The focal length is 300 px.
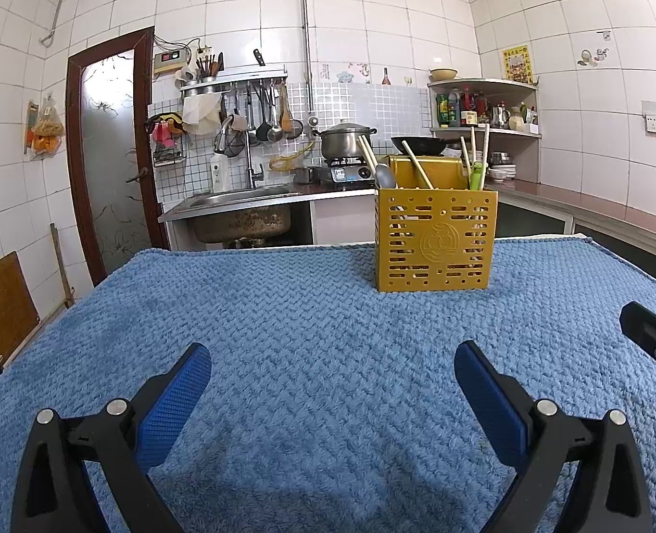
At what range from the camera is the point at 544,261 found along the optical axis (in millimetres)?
425

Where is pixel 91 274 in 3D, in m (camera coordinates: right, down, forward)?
(-1.585, 0.063, 1.527)

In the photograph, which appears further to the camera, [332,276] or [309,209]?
[309,209]

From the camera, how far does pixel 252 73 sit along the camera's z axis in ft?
4.326

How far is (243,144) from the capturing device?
1487mm

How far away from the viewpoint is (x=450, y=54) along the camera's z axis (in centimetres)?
160.4

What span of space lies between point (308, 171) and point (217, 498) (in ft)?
5.111

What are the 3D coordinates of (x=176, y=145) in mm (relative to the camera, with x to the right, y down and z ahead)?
(-856, -680, 1418)

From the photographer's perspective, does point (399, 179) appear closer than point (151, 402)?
No

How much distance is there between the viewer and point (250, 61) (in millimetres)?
1363

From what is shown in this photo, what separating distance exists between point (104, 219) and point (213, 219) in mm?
999

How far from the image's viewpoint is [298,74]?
4.771 feet

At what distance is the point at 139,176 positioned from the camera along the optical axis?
4.662 feet

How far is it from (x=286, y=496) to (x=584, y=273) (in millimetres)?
524

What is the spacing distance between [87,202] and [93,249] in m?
0.313

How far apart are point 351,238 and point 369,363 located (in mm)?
1084

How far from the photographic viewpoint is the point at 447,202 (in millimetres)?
324

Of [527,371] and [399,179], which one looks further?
[399,179]

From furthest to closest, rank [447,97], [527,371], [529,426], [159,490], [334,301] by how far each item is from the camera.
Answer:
[447,97]
[334,301]
[527,371]
[159,490]
[529,426]

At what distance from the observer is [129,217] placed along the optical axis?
1.518 metres

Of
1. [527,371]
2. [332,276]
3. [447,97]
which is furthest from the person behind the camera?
[447,97]

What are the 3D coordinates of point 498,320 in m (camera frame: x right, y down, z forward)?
(0.189, 0.061, 0.287)

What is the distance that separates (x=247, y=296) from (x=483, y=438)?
12.41 inches
